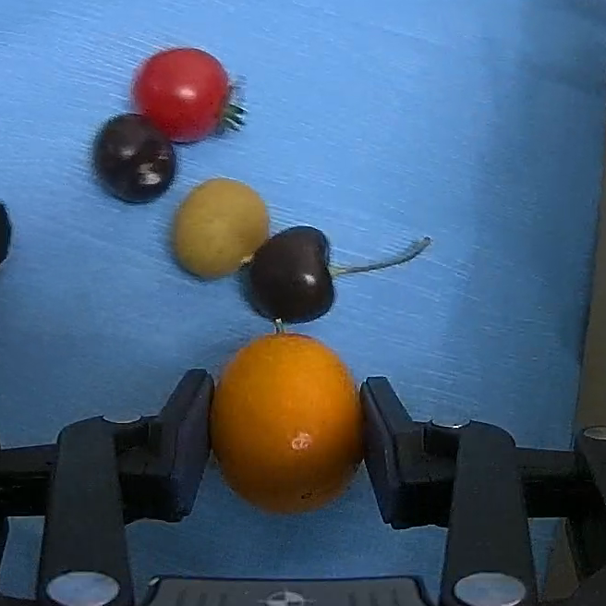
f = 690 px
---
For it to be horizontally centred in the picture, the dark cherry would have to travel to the right.
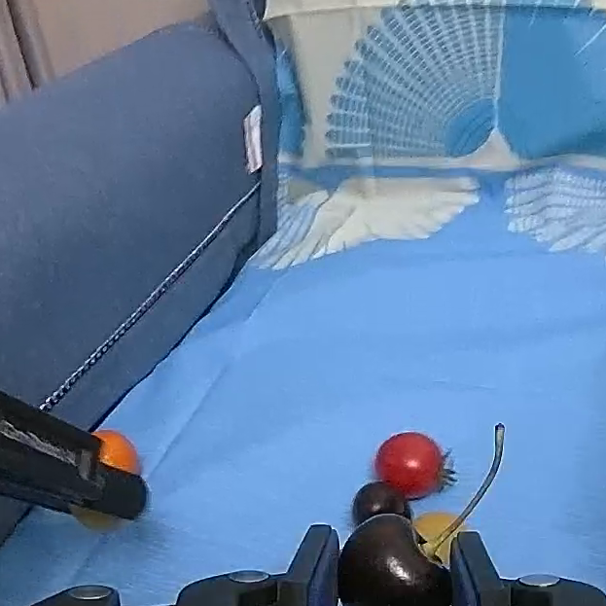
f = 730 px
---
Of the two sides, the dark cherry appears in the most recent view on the right.
